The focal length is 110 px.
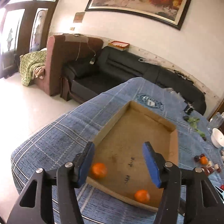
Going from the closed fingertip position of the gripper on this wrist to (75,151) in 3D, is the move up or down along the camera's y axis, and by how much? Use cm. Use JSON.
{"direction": "down", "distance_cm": 4.3}

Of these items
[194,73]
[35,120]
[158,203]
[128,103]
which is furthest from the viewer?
[194,73]

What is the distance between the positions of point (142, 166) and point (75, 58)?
1.562 m

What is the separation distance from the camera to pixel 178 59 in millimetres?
1215

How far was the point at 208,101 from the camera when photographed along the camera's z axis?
118.5 cm

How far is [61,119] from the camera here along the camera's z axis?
0.258 metres

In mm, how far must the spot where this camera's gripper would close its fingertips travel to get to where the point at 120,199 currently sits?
114

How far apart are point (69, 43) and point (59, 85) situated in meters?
0.643

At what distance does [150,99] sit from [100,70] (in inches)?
47.64

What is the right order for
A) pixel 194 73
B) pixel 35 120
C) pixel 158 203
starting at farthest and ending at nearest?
pixel 194 73 > pixel 35 120 > pixel 158 203

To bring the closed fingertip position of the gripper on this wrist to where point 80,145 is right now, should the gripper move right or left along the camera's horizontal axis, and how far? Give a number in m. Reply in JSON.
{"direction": "left", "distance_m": 0.079}

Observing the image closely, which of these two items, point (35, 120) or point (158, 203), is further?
point (35, 120)

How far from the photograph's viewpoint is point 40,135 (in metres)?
0.202

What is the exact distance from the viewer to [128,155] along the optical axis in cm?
23.4

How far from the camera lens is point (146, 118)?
1.212ft

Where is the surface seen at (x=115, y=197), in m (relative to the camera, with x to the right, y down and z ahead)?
(0.004, 0.144, 0.138)

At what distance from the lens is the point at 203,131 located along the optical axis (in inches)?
17.98

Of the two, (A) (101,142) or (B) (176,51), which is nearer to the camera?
(A) (101,142)

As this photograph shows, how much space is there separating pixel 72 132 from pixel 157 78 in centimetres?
135.4

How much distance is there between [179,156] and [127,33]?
1832 millimetres

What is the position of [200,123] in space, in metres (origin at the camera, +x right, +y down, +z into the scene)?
(0.584, 0.070, 0.523)

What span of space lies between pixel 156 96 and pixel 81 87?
0.901 m

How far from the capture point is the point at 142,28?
124.3 cm

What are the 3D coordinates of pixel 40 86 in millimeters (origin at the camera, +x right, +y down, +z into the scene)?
(-1219, -434, 1460)

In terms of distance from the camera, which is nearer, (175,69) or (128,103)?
(128,103)

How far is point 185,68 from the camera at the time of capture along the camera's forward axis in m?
1.222

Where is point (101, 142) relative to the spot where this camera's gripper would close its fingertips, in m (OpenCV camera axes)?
(-0.033, 0.034, 0.115)
